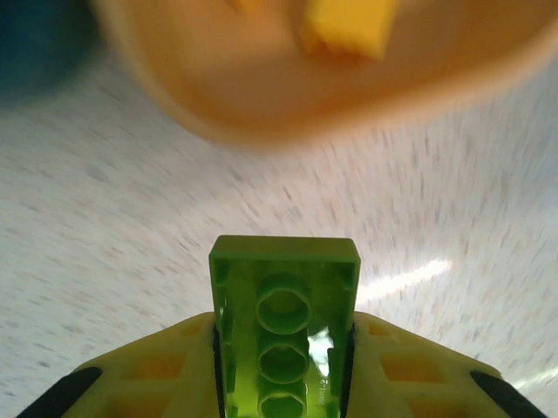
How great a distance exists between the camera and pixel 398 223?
7.52 inches

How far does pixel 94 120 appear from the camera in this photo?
0.172 m

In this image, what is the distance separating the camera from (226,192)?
0.182m

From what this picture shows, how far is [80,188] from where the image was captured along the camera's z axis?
0.177m

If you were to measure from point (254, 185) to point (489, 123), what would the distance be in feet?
0.436

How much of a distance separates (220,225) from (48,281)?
3.94 inches

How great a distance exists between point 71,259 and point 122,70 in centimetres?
10.4

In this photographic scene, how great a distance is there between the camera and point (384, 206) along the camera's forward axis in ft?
0.619

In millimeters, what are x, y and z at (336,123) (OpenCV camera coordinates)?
(19, -29, 114)

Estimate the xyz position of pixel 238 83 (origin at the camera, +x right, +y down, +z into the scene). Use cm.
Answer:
(-2.0, -6.3, 16.9)

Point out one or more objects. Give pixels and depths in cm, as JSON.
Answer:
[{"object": "lime green lego", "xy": [283, 295], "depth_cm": 7.4}]

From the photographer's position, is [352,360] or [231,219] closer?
[352,360]

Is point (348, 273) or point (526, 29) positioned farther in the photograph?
point (526, 29)

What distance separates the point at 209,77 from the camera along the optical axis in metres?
0.166

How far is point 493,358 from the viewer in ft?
0.689

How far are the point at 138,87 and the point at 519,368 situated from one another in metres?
0.279

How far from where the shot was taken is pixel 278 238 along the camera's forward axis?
78 mm

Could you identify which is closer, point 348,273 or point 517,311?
point 348,273
